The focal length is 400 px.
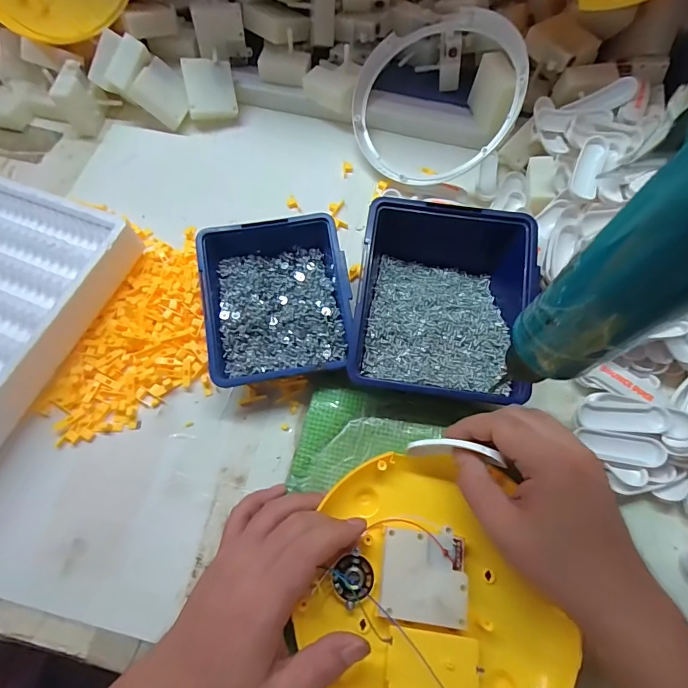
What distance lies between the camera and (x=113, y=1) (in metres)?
0.43

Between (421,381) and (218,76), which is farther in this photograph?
(218,76)

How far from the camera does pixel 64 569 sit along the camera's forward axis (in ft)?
1.00

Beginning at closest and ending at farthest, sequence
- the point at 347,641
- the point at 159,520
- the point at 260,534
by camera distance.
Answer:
the point at 347,641
the point at 260,534
the point at 159,520

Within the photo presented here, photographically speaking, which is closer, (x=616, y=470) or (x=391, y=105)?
(x=616, y=470)

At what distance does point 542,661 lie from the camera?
0.27m

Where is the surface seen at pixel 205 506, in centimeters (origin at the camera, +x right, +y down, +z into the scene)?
(-11.1, 13.0, 32.3)

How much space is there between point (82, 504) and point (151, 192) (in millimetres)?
321

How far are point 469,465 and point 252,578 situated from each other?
6.15 inches

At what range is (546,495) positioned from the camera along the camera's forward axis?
0.766 feet

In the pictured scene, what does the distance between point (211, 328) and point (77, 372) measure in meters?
0.13

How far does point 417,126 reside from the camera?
0.48m

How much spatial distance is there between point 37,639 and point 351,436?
270mm

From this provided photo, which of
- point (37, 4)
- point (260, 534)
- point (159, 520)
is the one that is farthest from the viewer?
point (37, 4)

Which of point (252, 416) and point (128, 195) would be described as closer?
point (252, 416)

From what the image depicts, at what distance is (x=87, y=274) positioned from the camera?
0.34m

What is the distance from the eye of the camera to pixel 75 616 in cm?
29.6

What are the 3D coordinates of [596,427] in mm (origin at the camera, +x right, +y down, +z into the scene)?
(208, 69, 333)

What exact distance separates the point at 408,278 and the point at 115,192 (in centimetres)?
33.4

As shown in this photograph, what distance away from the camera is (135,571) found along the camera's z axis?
30.7 cm

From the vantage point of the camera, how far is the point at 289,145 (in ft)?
1.66

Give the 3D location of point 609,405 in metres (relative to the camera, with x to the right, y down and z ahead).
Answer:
(0.221, 0.051, 0.336)

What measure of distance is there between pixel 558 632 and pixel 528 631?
0.02 metres
